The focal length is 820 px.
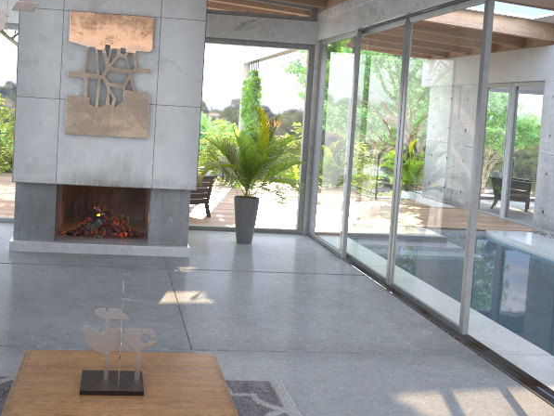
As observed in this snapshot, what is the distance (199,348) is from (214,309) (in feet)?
3.82

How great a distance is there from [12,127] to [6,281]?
13.0 ft

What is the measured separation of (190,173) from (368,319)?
3083 mm

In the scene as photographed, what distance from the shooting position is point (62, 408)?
143 inches

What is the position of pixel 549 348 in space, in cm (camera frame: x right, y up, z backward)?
(220, -113, -687)

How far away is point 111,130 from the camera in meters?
9.00

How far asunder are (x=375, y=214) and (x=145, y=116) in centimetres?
276

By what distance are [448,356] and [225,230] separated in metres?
5.74

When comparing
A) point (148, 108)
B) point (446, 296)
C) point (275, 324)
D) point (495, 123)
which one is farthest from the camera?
point (495, 123)

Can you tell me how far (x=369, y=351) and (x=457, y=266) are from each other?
1272mm

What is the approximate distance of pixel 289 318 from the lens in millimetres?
6942

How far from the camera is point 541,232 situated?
13.7m

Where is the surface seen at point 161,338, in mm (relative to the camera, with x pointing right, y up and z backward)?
(-857, -959, -6080)

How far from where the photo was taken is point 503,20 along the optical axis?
43.8 feet

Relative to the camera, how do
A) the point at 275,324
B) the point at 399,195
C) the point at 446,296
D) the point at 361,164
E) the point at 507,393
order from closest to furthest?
the point at 507,393 → the point at 275,324 → the point at 446,296 → the point at 399,195 → the point at 361,164

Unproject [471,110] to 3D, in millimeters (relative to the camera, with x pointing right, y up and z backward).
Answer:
(1584, 801, -6788)

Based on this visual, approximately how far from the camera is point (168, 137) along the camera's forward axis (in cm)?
917

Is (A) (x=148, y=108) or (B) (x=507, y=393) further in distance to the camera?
(A) (x=148, y=108)

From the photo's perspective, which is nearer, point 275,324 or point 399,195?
point 275,324

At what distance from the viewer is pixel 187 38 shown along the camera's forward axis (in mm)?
9072

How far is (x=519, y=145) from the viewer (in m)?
14.8

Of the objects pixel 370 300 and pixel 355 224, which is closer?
pixel 370 300

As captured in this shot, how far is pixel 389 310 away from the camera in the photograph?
7.51m
